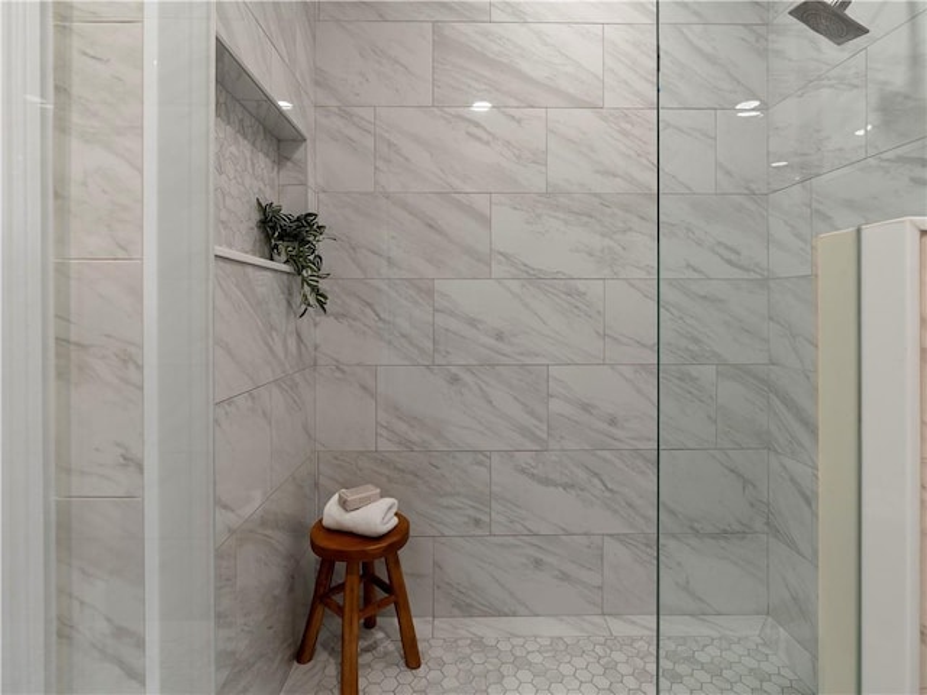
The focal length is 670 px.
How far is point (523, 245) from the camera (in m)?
2.013
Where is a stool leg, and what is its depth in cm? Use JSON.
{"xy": [403, 611], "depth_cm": 179.5}
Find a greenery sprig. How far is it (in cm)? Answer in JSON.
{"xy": [297, 249], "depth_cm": 176.8}
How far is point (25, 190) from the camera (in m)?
0.988
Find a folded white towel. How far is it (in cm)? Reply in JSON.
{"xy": [361, 517], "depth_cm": 172.7}
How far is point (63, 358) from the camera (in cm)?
105.3
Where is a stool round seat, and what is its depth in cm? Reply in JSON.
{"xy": [357, 543], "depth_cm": 169.7}
